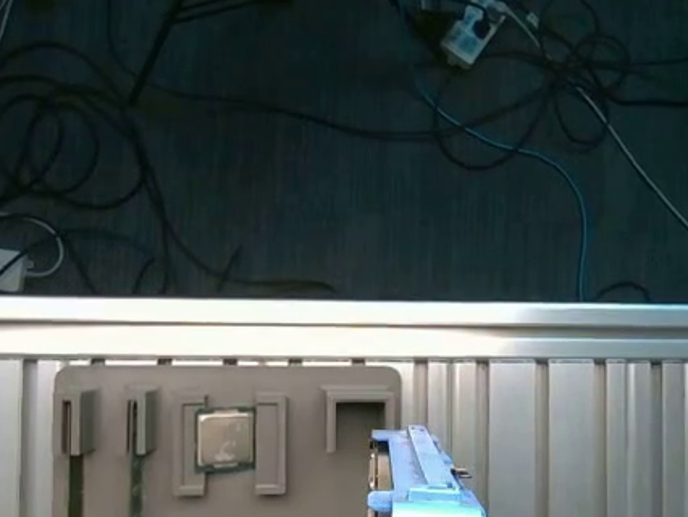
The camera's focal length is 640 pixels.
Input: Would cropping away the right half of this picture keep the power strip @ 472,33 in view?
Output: No
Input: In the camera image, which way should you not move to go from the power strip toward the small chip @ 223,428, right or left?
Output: Right
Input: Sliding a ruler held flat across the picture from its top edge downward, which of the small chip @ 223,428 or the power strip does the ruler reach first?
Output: The power strip
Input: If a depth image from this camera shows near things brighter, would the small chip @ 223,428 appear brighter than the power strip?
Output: Yes
